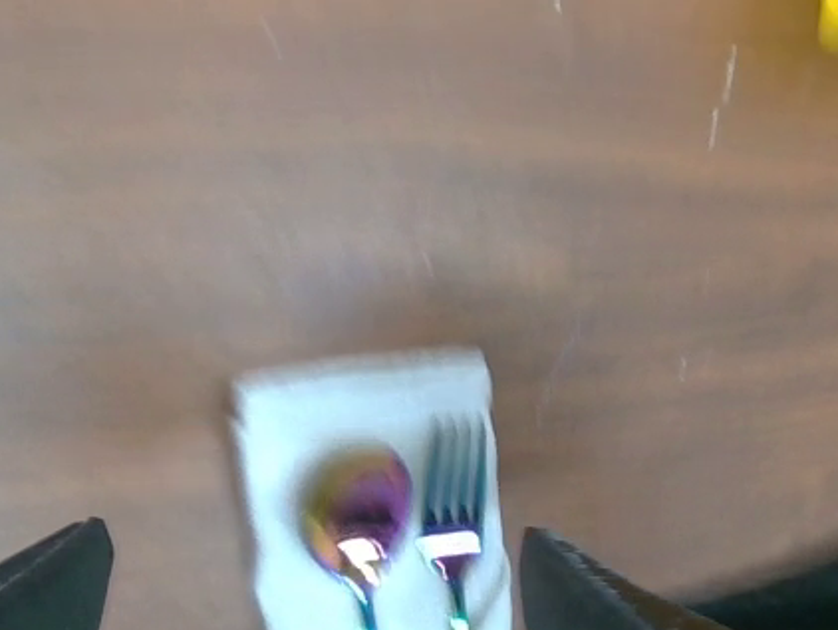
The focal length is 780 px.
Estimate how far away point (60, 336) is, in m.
0.256
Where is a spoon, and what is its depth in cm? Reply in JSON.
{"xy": [356, 509], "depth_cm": 26.6}
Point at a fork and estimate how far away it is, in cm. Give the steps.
Location: (449, 543)
Edges: (422, 529), (482, 534)
Size in pixels = √((482 − 422)² + (534 − 529)²) = 60 px
True size ≈ 2.3 cm
Depth = focal length × true size / size in pixels = 780 × 2.3 / 60 = 29.9 cm
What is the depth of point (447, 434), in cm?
28.6
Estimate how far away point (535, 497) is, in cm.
30.6
